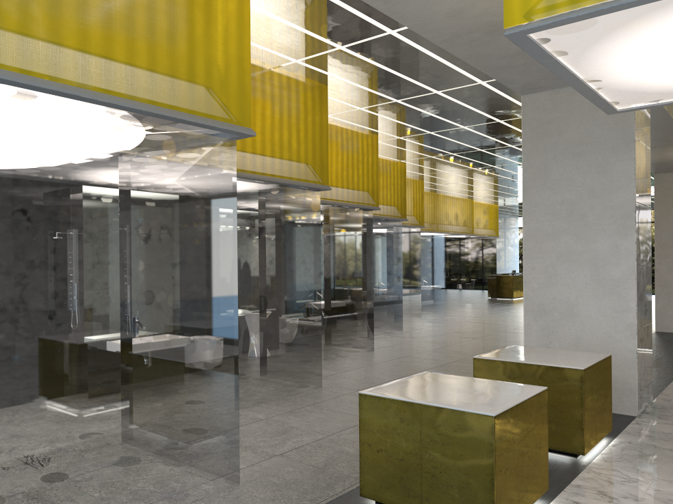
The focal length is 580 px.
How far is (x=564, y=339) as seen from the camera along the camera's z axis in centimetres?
1102

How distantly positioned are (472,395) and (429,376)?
3.10ft

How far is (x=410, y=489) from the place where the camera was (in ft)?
18.9

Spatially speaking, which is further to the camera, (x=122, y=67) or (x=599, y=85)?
(x=599, y=85)

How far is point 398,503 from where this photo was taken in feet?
19.1

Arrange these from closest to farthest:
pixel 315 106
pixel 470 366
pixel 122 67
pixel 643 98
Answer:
pixel 122 67 < pixel 643 98 < pixel 315 106 < pixel 470 366

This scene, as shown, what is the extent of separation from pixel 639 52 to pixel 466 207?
29.7 m

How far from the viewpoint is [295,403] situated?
1020 centimetres

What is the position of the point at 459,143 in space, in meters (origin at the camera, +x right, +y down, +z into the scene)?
(3.44, -3.18, 18.51)

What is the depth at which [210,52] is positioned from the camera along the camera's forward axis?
5.92m

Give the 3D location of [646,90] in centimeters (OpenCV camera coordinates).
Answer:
(299, -160, 676)

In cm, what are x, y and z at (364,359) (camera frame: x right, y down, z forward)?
(62, 269, 1512)

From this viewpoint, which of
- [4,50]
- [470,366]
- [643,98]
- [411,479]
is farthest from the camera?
[470,366]

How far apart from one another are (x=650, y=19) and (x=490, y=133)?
41.9 ft

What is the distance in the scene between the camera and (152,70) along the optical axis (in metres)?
5.24

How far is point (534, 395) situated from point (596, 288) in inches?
200

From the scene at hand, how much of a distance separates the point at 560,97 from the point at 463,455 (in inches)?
297

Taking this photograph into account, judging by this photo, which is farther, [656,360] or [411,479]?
[656,360]

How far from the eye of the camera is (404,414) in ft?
19.0

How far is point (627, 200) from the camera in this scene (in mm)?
10583

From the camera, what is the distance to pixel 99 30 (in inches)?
187

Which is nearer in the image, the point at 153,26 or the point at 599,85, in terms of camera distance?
the point at 153,26

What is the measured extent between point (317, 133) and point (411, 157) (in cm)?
961
